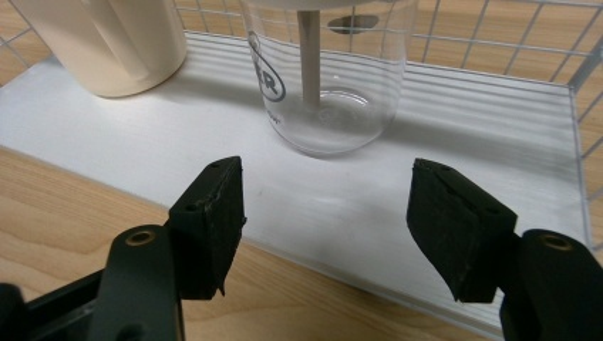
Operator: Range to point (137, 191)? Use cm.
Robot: The camera is 16.9 cm from point (137, 191).
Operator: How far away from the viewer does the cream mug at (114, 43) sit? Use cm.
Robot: It's roughly 16.3 cm from the lens.
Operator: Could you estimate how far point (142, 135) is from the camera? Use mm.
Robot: Somewhere near 195 mm.
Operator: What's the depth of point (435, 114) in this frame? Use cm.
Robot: I'd estimate 17.8 cm.
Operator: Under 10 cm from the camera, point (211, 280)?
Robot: yep
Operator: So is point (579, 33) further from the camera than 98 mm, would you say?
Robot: yep
